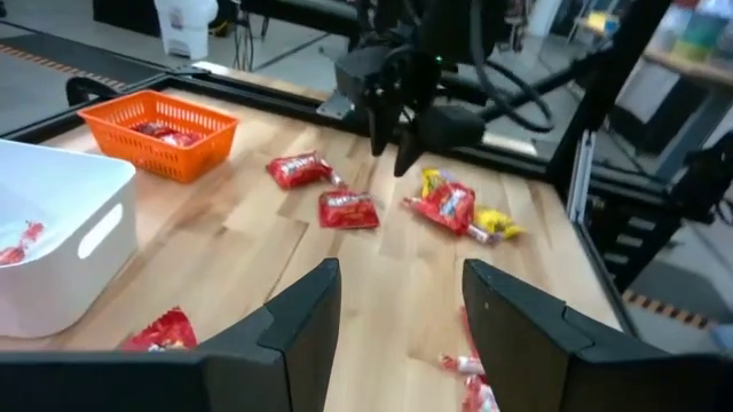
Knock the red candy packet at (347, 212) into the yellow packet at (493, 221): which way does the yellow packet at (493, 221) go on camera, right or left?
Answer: right
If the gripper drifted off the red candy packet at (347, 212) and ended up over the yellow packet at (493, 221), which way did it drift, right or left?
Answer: right
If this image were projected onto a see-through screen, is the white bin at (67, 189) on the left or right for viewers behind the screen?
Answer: right
